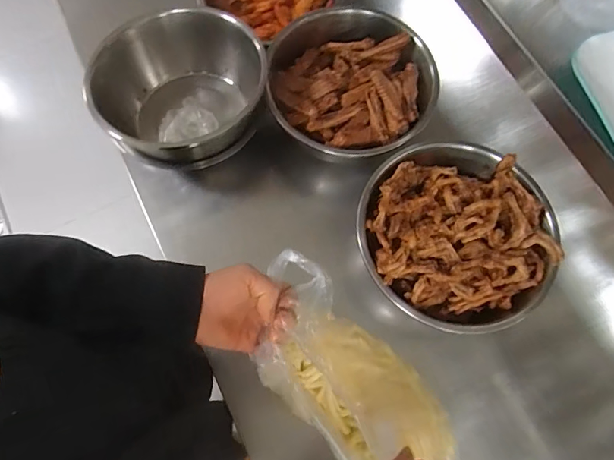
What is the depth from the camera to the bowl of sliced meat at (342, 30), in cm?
70.8
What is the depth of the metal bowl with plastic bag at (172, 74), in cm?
68.8
